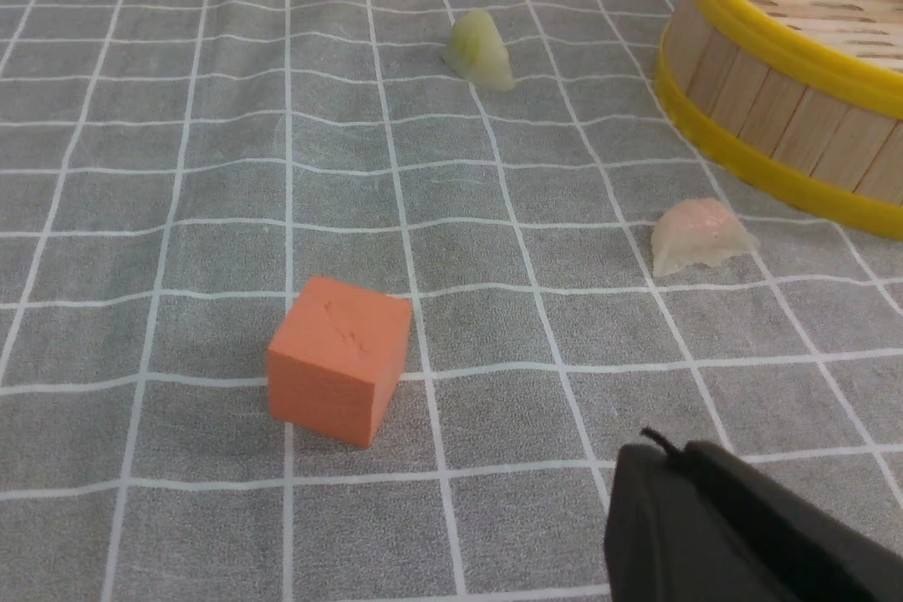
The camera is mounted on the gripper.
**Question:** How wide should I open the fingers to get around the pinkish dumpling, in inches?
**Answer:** 1.2

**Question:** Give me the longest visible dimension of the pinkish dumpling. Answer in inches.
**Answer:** 1.7

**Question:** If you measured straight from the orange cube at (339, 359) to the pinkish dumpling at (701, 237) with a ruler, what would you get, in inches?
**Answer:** 7.3

